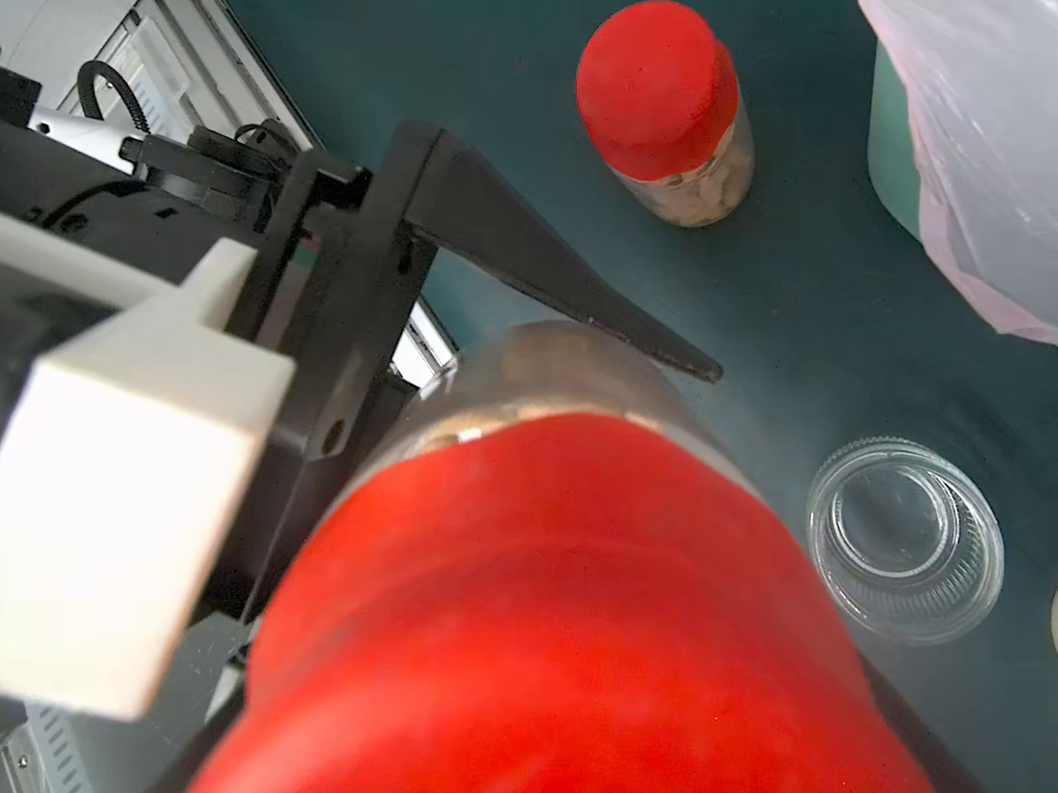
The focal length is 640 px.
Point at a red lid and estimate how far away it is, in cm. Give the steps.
Position in the image: (657, 77)
Edges: (580, 114), (731, 64)
Span in pixels = √((731 − 580)² + (114 − 64)²) = 159 px
Actual span ≈ 6.8 cm
Distance = focal length × actual span / span in pixels = 640 × 6.8 / 159 = 27.4 cm
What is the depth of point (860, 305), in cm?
36.4
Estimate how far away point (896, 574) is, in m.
0.342
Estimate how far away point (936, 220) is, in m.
0.181
